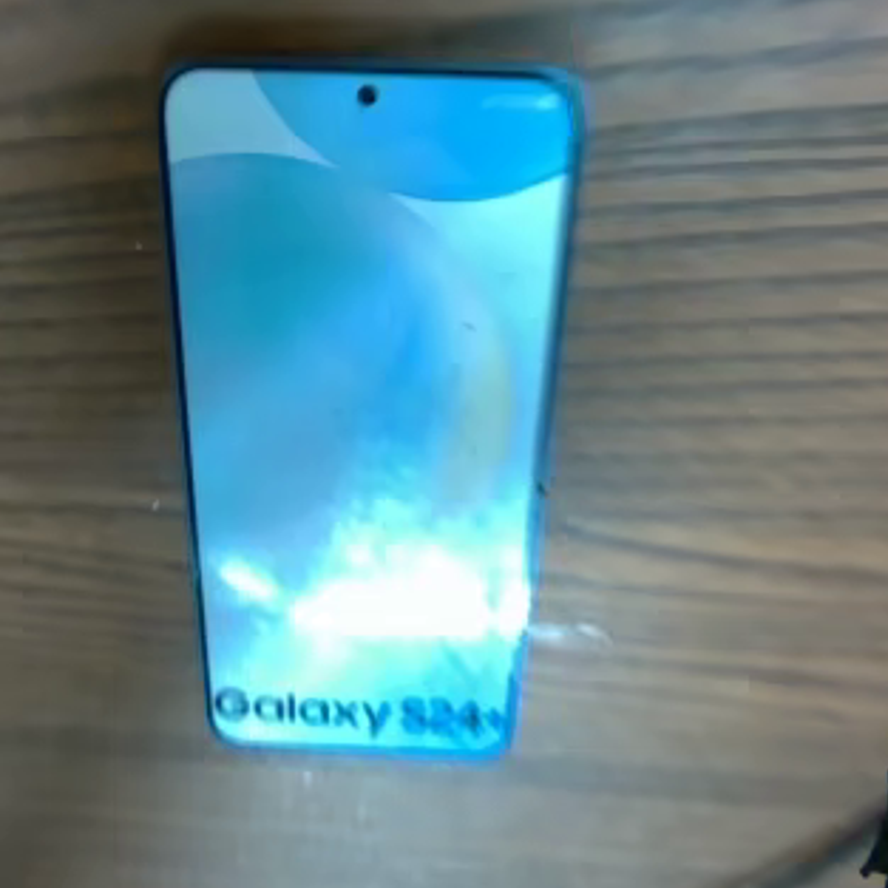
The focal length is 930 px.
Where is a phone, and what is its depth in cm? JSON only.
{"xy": [370, 180], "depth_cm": 16.5}
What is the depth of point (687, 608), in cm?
21.5
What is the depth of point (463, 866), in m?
0.258
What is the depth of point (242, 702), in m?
0.222
